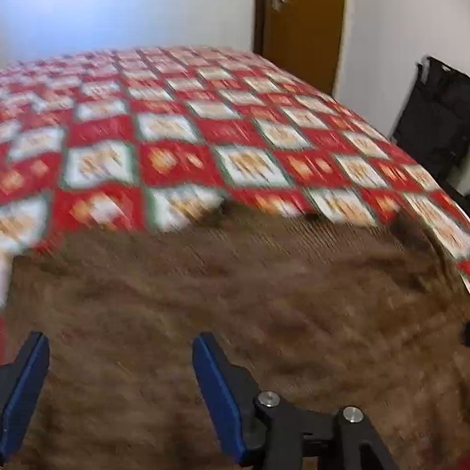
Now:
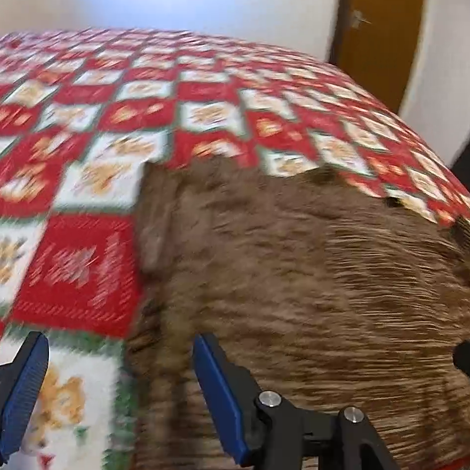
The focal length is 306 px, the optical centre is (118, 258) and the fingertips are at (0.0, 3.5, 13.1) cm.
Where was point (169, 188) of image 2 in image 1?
[27, 285]
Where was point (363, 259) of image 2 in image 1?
[259, 320]
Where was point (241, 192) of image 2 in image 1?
[102, 274]
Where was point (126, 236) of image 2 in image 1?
out of view
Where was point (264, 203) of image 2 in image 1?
[131, 280]
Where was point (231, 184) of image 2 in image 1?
[91, 266]
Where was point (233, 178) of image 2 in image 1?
[95, 258]
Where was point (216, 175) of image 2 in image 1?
[73, 260]
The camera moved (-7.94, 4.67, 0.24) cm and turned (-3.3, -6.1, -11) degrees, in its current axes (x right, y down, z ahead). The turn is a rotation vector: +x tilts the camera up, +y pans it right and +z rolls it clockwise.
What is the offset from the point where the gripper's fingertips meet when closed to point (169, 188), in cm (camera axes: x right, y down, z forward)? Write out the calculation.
In image 1: (27, 285)
Lens distortion: small
Without the rotation = (27, 285) rotated by (3.3, 6.1, 11) degrees = (60, 253)
Parallax in x = 60 - 169 = -109 px
Pixels from centre = 60 - 118 = -58 px
Depth = (focal length * move right - pixels from centre * move ahead) / parallax = (306 * (-7.94) - (-58) * 0.24) / (-109) = (-2429.64 - (-13.92)) / (-109) = -2415.72 / (-109) = 22.2 cm
Right of the camera: about 3.8 cm
Down from the camera: about -5.2 cm
Offset = (right, down, depth) - fingertips = (3.8, -5.2, 22.2) - (0.0, 3.5, 13.1) = (3.8, -8.7, 9.1) cm
If I closed now, would that point be between the fingertips? no
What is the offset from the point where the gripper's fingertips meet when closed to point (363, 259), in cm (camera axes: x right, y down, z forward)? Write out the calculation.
In image 1: (259, 320)
Lens distortion: too large to triangulate
Estimated depth: about 17.4 cm
Right of the camera: about 18.2 cm
Down from the camera: about 0.1 cm
Offset = (right, down, depth) - fingertips = (18.2, 0.1, 17.4) - (0.0, 3.5, 13.1) = (18.2, -3.4, 4.3) cm
If I closed now, would that point be between the fingertips? no
